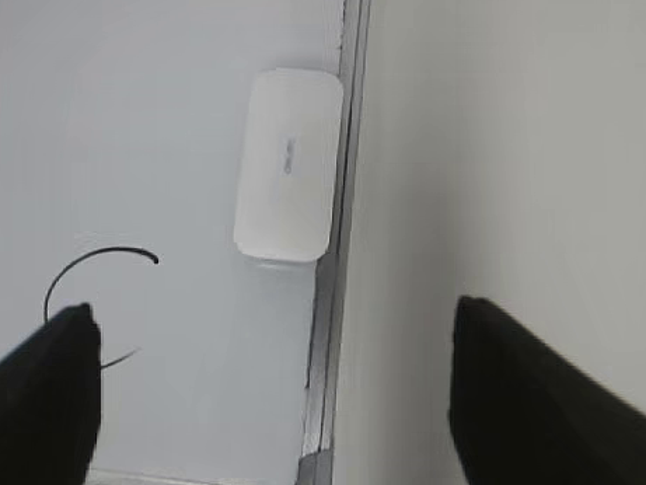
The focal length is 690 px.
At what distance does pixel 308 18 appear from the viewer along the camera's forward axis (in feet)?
1.62

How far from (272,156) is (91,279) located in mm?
145

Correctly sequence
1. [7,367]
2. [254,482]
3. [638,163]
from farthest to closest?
1. [638,163]
2. [254,482]
3. [7,367]

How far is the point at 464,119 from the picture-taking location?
1.609 feet

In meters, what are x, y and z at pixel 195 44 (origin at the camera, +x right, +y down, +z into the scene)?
(-0.092, -0.144, 0.489)

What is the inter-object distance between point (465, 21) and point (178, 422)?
0.34m

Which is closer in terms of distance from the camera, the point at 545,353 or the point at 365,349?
the point at 545,353

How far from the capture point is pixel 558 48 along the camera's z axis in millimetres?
503

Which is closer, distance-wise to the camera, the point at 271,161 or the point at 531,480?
the point at 531,480

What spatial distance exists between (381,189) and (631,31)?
0.22 meters

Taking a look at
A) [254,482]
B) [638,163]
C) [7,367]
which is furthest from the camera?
[638,163]

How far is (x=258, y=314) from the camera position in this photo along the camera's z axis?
17.58 inches

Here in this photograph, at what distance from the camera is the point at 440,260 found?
0.47 meters

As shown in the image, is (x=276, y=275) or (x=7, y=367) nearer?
(x=7, y=367)

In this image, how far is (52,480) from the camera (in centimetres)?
9.7

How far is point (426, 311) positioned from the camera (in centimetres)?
46.1

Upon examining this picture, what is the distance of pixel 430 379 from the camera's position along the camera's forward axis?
45.2 centimetres

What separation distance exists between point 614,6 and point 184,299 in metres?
0.37

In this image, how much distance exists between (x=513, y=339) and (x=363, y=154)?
1.267ft

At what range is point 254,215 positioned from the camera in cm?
43.6

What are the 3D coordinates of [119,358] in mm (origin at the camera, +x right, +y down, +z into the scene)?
(-131, 74, 440)

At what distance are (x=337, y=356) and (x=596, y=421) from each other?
36.5 cm

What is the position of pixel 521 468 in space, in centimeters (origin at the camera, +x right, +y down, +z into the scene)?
(2.7, 3.0, 9.7)
